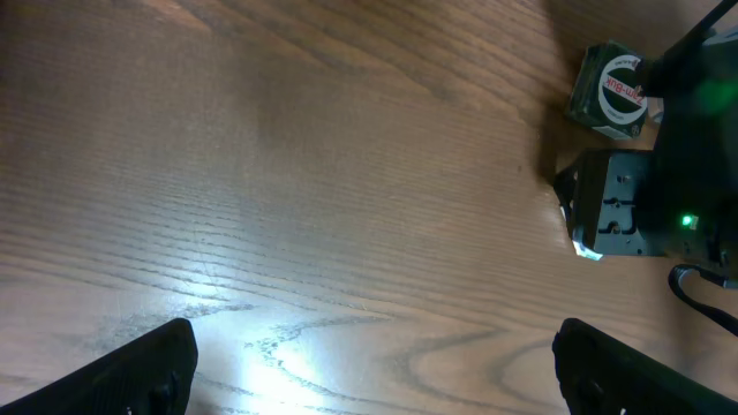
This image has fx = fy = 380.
horizontal and vertical gripper correction for the green box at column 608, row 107: 19.6 centimetres to the right, 1.2 centimetres up
TCP to the green box along tool axis: 24.3 centimetres
